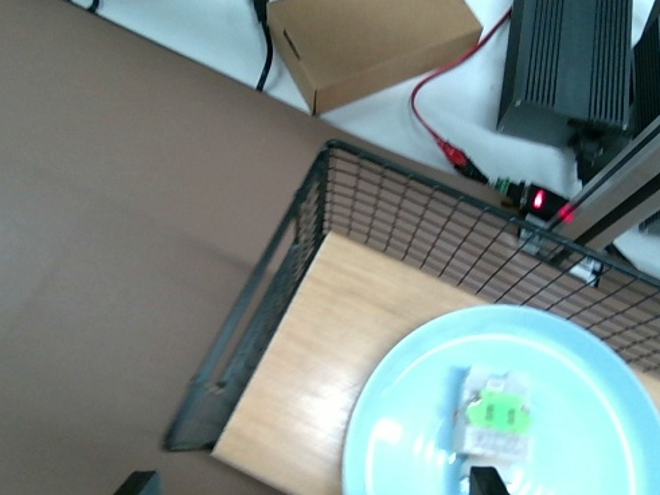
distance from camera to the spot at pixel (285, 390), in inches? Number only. 11.7
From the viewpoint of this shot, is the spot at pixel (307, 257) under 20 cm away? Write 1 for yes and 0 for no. 0
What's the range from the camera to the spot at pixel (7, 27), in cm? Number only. 57.2
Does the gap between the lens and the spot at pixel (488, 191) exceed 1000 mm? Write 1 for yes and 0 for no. 0
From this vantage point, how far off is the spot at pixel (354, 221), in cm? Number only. 50.8
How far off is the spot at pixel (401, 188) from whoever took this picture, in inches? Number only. 20.8
